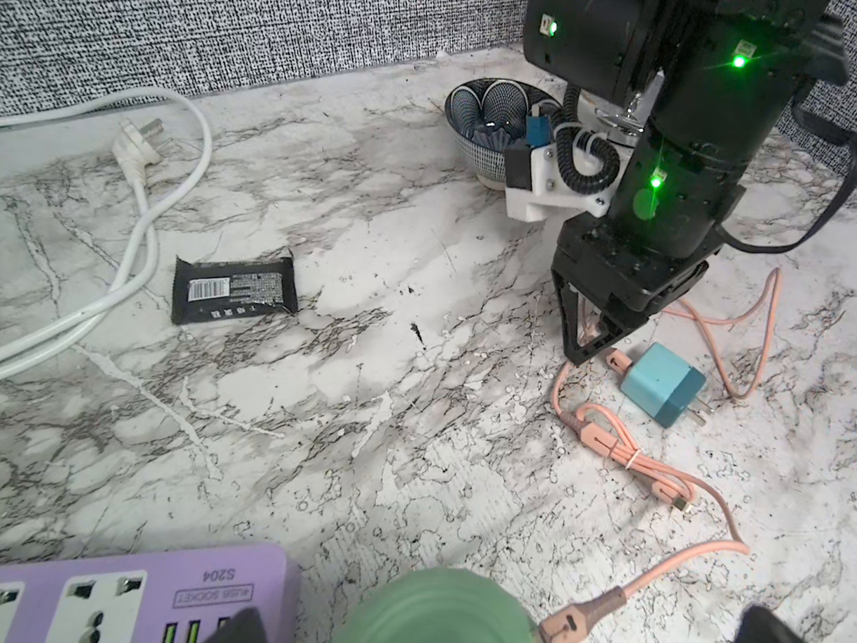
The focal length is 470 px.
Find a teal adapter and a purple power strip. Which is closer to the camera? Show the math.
Teal adapter: pixel (662, 384), depth ≈ 32.0 cm
Purple power strip: pixel (198, 584), depth ≈ 21.4 cm
Comparison: 21.4 < 32.0
Closer to the camera: purple power strip
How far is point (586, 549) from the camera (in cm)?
27.8
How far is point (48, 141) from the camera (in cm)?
39.8
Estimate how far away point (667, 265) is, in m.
0.251
